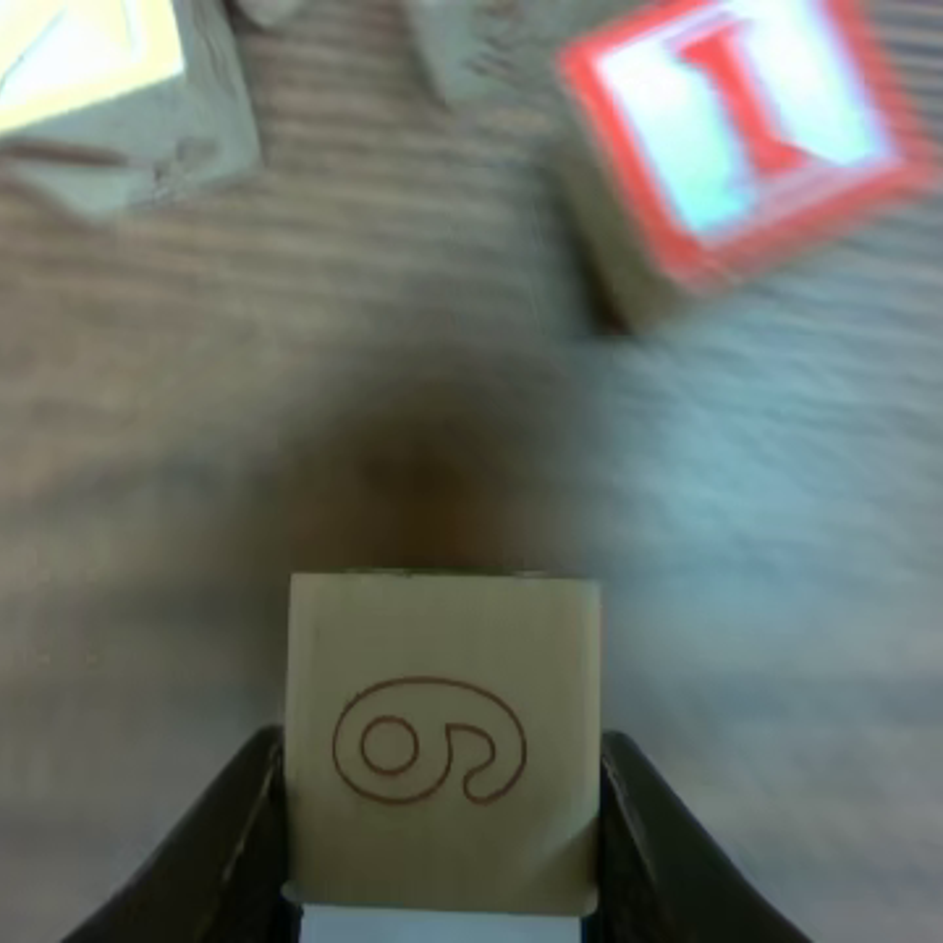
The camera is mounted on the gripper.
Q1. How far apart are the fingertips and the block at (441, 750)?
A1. 17mm

